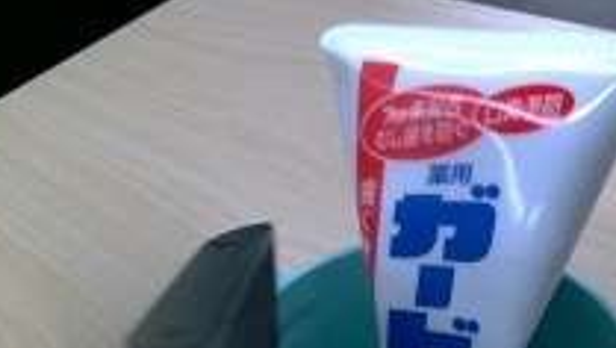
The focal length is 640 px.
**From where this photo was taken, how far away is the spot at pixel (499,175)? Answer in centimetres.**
Looks like 9.9 cm.

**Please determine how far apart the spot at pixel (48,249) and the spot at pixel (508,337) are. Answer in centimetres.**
About 28.8 cm.

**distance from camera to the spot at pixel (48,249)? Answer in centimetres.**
About 34.1 cm from the camera.

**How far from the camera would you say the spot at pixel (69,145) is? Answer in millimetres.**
That's 412 mm.

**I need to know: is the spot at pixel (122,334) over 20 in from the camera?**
No.

